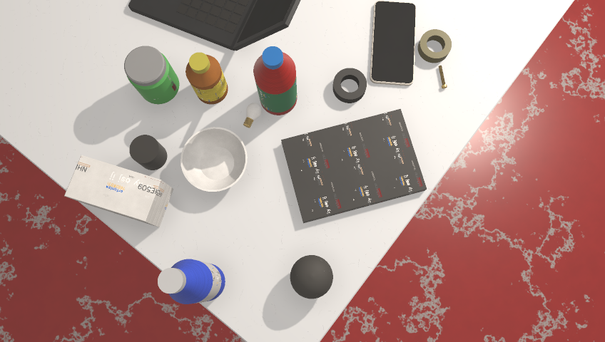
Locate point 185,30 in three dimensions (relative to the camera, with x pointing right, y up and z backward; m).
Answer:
(-0.207, 0.249, -0.925)

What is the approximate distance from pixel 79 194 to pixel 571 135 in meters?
1.494

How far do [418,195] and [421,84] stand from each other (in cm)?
19.8

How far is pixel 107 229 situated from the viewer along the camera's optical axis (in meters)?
1.609

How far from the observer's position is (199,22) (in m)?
0.924

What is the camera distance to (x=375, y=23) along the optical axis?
3.038 feet

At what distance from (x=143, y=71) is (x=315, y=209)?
1.144 feet

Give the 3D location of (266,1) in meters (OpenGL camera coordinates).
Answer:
(-0.060, 0.284, -0.871)

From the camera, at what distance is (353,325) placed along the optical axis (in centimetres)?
154.3

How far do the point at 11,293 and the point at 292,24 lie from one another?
1243 millimetres

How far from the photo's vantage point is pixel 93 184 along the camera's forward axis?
0.793 metres

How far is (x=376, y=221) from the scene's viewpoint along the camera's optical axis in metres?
0.857

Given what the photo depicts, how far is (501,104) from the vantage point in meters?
1.691

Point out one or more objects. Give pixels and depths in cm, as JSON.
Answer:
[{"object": "bottle", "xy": [276, 81], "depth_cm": 77.2}, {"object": "jar", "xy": [151, 75], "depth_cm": 81.4}, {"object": "cylinder", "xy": [148, 152], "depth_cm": 83.1}]

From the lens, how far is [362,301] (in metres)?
1.559

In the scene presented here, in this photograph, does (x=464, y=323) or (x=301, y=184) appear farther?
(x=464, y=323)

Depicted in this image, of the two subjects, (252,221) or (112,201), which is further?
(252,221)

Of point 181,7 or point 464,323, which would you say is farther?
point 464,323
